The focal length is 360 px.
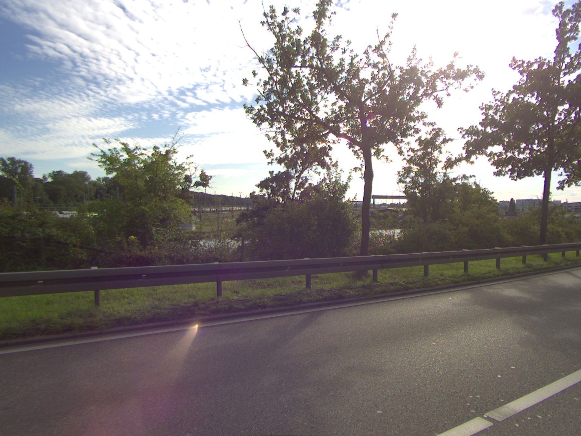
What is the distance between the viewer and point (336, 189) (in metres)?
13.0

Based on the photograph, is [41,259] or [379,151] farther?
[379,151]

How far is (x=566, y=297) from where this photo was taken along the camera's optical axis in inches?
299

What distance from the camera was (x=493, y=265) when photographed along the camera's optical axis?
38.9ft

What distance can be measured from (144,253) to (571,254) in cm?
1703

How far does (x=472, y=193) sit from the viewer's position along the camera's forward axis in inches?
825

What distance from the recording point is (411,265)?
1093 centimetres

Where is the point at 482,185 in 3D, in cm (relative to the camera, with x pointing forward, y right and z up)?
(2442, 1296, 207)

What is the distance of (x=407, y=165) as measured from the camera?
2151 cm

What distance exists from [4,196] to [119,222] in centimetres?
346

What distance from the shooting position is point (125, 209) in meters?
11.1

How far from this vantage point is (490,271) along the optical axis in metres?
10.5

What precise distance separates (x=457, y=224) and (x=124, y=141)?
16.3 meters

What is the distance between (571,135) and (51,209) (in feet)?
61.3

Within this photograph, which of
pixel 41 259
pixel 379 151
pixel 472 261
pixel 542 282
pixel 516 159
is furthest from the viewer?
pixel 516 159

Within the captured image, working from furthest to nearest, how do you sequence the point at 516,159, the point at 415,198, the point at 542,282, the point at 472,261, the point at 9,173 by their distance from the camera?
the point at 415,198, the point at 516,159, the point at 472,261, the point at 542,282, the point at 9,173

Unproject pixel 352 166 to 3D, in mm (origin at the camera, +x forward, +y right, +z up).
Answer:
(11815, 2040, 1627)

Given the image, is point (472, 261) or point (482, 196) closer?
point (472, 261)

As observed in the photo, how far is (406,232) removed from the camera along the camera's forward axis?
50.1 feet

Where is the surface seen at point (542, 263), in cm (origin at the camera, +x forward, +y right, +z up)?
(1268, 880, -152)

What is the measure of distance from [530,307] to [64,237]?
10080 millimetres

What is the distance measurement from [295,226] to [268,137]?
10.5ft

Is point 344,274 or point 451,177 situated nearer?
point 344,274
